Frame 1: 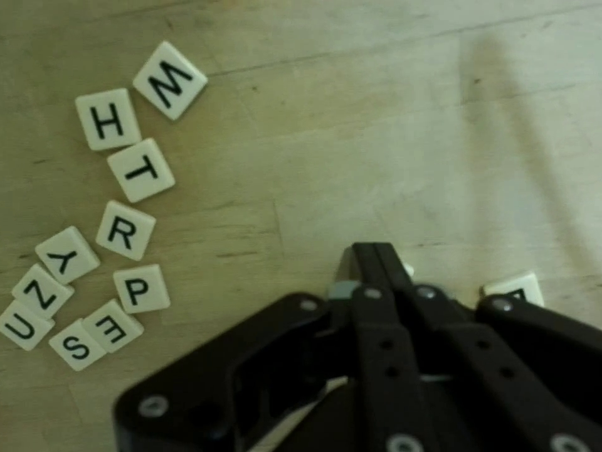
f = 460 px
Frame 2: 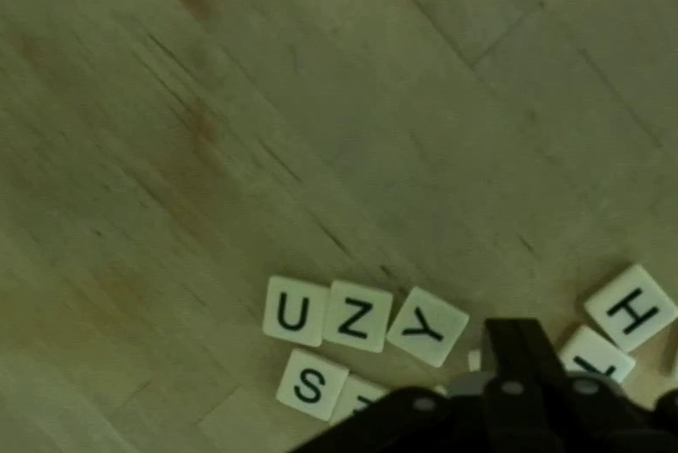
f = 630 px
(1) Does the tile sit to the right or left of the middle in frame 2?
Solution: right
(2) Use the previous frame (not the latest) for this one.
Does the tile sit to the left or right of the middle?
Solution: left
